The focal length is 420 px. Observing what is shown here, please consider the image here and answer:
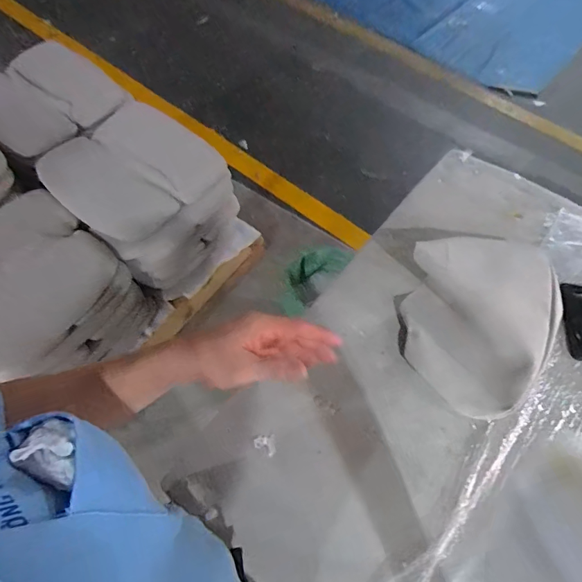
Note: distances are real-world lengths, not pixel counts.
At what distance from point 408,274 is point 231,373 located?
0.552 m

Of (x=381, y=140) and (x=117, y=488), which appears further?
(x=381, y=140)

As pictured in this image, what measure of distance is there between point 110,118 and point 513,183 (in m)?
1.190

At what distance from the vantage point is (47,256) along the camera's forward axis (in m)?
1.178

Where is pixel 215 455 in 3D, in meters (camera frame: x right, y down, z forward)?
(-0.121, 0.264, 0.672)

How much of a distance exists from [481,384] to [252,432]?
400 millimetres

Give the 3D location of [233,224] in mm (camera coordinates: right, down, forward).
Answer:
(-226, -264, 1654)

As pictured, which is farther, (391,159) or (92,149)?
(391,159)

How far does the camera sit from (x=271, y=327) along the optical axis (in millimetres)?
420

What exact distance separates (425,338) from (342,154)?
1.654 m

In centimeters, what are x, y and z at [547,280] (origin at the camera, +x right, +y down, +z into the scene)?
(47.4, -2.0, 77.6)

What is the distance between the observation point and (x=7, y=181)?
47.24 inches

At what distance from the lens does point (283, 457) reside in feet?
2.241

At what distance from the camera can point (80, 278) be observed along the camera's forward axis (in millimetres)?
1153

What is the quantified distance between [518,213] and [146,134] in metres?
1.095

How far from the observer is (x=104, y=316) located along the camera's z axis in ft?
3.945

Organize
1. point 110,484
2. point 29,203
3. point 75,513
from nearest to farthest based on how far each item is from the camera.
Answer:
1. point 75,513
2. point 110,484
3. point 29,203

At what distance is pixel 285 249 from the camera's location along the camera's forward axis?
81.37 inches

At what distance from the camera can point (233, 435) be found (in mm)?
687

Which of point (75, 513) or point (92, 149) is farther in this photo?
point (92, 149)

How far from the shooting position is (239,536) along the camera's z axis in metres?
0.629

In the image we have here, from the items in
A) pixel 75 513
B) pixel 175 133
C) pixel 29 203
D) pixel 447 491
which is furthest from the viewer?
pixel 175 133

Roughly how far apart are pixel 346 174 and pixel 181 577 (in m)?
2.069
